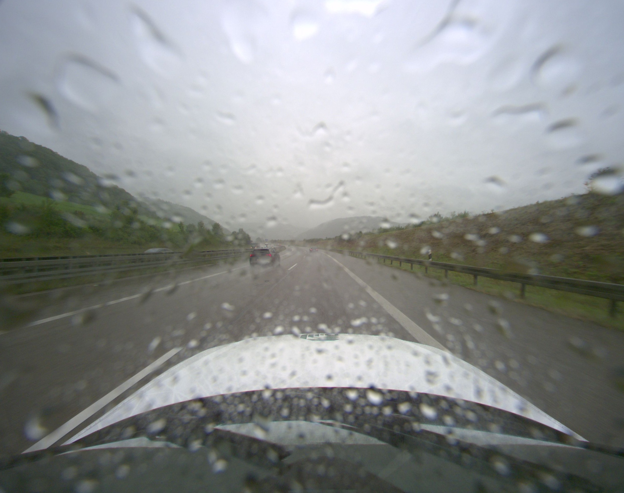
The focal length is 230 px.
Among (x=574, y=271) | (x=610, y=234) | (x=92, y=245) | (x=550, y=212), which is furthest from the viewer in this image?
(x=92, y=245)

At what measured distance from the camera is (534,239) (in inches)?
507

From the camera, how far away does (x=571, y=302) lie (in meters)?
6.49

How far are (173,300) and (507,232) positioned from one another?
1970 centimetres

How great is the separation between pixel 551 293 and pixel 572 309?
3.84 meters

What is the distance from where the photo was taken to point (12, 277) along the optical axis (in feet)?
25.1

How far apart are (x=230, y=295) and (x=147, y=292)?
3.47 m

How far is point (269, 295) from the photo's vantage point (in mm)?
7495

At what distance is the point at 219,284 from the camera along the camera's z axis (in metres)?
9.50

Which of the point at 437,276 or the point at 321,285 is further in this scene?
the point at 437,276

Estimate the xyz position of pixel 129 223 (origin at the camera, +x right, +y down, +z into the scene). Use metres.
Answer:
(-36.90, -4.32, 46.11)

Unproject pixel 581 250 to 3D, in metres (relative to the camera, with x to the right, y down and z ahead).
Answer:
(10.97, 0.22, 9.64)

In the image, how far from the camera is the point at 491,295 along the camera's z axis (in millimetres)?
6850

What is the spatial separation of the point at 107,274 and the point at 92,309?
682 cm

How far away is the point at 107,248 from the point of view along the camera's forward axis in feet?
121

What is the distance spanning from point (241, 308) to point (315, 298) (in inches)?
83.5

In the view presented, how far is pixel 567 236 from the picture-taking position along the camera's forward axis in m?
11.4

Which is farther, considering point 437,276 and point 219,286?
point 437,276

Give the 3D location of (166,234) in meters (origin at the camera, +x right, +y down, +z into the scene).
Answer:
(-35.18, -2.48, 54.94)

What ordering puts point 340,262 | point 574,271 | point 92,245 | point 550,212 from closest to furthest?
point 574,271 < point 550,212 < point 340,262 < point 92,245

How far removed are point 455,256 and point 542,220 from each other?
5.29 m

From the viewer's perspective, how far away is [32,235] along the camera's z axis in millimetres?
28868

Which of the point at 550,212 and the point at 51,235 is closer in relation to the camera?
the point at 550,212
